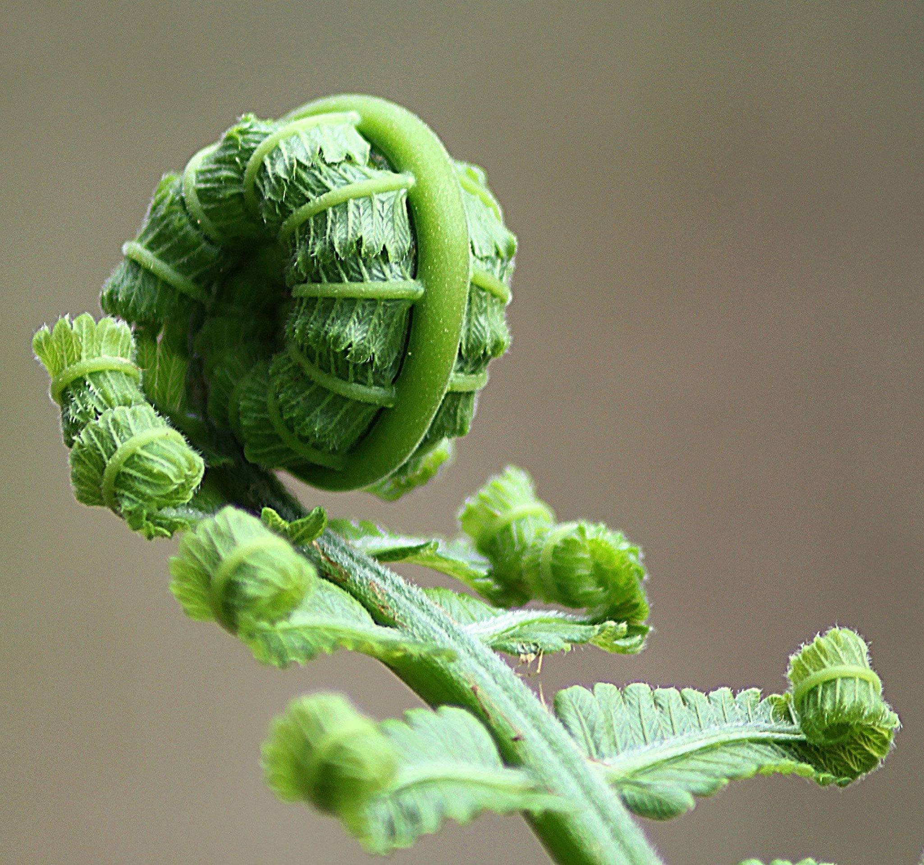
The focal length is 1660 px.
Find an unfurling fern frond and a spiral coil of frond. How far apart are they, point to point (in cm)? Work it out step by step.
Unfurling fern frond: at (724, 734), depth ≈ 13.0 cm
Spiral coil of frond: at (329, 288), depth ≈ 12.7 cm
Offset in the image plane ≈ 4.6 cm
Depth offset = 13.0 - 12.7 = 0.3 cm
Distance = √(offset in the image plane² + depth offset²) = √(4.6² + 0.3²) = 4.6 cm
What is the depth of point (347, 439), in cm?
13.2
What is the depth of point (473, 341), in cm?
13.2
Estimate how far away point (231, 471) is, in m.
0.14
